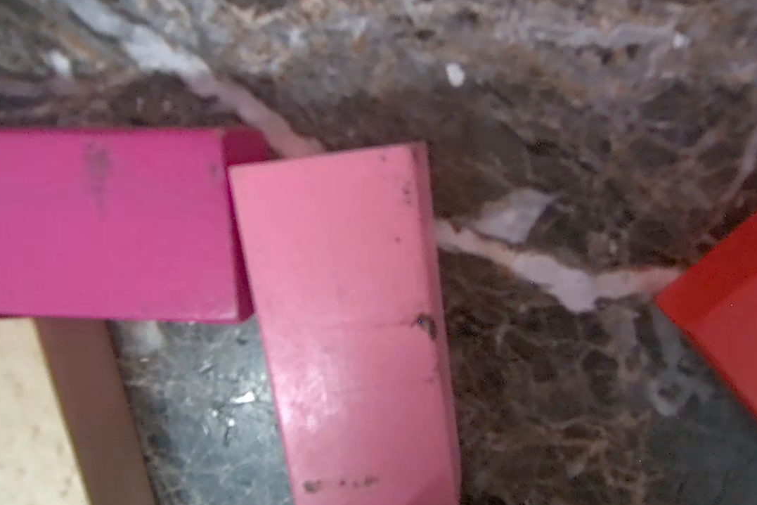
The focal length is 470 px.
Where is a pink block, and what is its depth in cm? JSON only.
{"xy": [335, 214], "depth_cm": 7.1}
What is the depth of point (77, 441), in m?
0.09
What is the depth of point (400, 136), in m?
0.08
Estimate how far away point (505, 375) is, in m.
0.09
